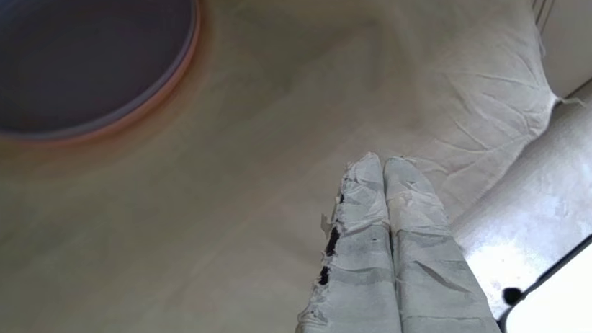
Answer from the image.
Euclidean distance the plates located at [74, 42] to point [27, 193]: 13.6 cm.
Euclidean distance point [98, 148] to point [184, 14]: 13.2 cm.
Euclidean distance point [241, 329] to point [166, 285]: 7.3 cm.
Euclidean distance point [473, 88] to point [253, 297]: 28.8 cm.
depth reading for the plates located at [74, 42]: 42.2 cm.
